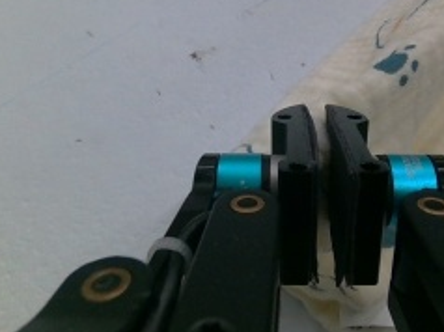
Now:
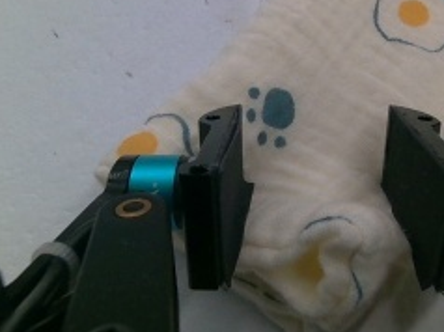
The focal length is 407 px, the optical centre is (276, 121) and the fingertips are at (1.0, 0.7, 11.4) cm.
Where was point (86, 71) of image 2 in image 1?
[180, 122]
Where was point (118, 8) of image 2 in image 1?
[206, 77]
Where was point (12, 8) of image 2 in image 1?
[127, 70]
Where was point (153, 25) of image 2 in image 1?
[232, 92]
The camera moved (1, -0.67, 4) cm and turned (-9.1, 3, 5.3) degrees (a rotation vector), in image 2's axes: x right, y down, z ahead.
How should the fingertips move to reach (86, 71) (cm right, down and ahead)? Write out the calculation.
Same point in image 1: (180, 122)
Lens distortion: small
With the camera's turn undone = (180, 122) rotated by (9.1, -3, -5.3) degrees = (154, 67)
Disparity in x = 154 - 86 = 68 px
Pixels from centre = 154 - 276 = -122 px
Depth = (focal length * move right - pixels from centre * move ahead) / disparity = (407 * 1 - (-122) * 4) / 68 = (407 - (-488)) / 68 = 895 / 68 = 13.2 cm
Right of the camera = (x - centre x) * depth / focal length = (86 - 276) * 13.2 / 407 = -6.2 cm
Down from the camera = (y - centre y) * depth / focal length = (71 - 121) * 13.2 / 407 = -1.6 cm
From the fingertips = (right, down, depth) - fingertips = (-6.2, -1.6, 13.2) - (1.0, 0.7, 11.4) = (-7.2, -2.3, 1.8) cm
Between the fingers? no
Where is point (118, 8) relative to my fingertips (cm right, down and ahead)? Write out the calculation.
Same point in image 1: (206, 77)
Lens distortion: small
With the camera's turn undone = (206, 77) rotated by (9.1, -3, -5.3) degrees = (174, 17)
Disparity in x = 174 - 118 = 56 px
Pixels from centre = 174 - 276 = -102 px
Depth = (focal length * move right - pixels from centre * move ahead) / disparity = (407 * 1 - (-102) * 4) / 56 = (407 - (-408)) / 56 = 815 / 56 = 14.6 cm
Right of the camera = (x - centre x) * depth / focal length = (118 - 276) * 14.6 / 407 = -5.7 cm
Down from the camera = (y - centre y) * depth / focal length = (8 - 121) * 14.6 / 407 = -4.1 cm
From the fingertips = (right, down, depth) - fingertips = (-5.7, -4.1, 14.6) - (1.0, 0.7, 11.4) = (-6.7, -4.8, 3.2) cm
Between the fingers? no
